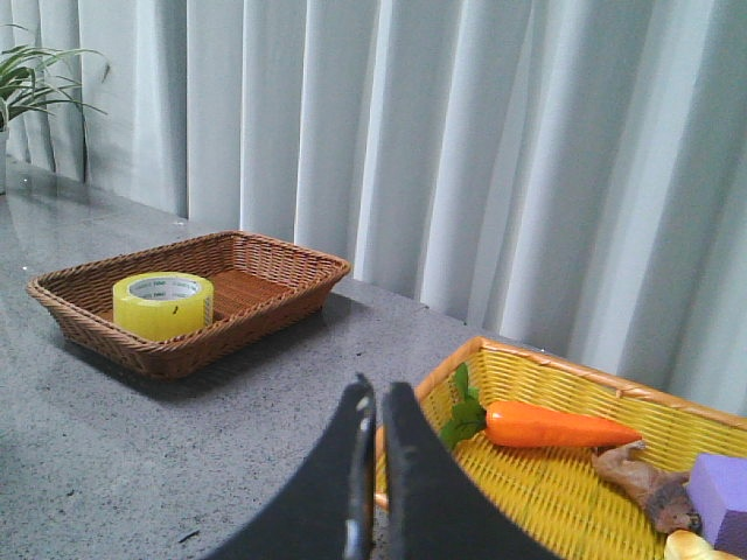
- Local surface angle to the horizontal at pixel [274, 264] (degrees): 71
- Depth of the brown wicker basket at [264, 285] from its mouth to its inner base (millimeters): 56
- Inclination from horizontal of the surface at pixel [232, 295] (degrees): 1
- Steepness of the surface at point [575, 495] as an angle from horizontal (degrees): 1
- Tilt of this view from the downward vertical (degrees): 69
